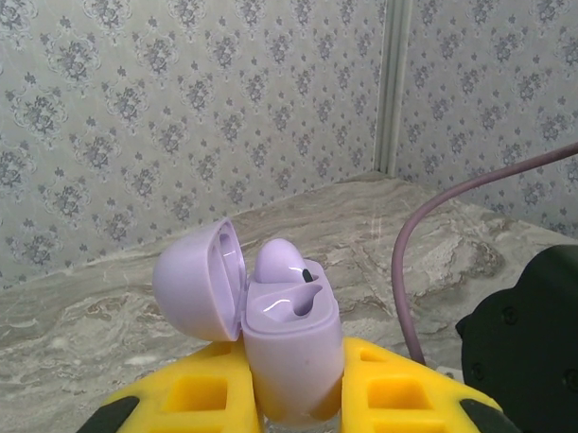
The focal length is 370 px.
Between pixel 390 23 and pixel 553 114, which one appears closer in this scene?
pixel 553 114

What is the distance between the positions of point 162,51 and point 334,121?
1.332ft

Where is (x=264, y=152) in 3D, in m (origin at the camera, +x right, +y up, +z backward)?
(-0.050, 0.130, -0.759)

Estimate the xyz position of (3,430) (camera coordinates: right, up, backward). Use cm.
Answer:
(-26.4, -19.8, -34.1)

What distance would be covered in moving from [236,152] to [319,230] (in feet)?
0.72

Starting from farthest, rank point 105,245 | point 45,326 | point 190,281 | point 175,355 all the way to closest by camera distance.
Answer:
point 105,245, point 45,326, point 175,355, point 190,281

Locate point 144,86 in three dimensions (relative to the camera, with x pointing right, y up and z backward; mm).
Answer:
(-226, 203, -579)

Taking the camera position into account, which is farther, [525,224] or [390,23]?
[390,23]

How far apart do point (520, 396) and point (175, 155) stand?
616mm

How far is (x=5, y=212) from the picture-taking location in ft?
1.71

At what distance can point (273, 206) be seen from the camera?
76.4 centimetres

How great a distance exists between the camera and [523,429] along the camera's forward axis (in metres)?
0.12

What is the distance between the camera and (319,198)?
0.80 m

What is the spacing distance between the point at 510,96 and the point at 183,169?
0.63 metres

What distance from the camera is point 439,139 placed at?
851mm

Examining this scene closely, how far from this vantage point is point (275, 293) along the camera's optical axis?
8.2 cm

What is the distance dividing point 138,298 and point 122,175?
8.36 inches

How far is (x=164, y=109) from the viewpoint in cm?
60.9

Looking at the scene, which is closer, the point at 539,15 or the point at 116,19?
the point at 116,19

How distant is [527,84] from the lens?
0.68 m

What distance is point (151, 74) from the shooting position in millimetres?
580

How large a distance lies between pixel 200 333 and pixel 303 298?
0.91 inches

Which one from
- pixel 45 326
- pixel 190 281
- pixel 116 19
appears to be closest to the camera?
pixel 190 281
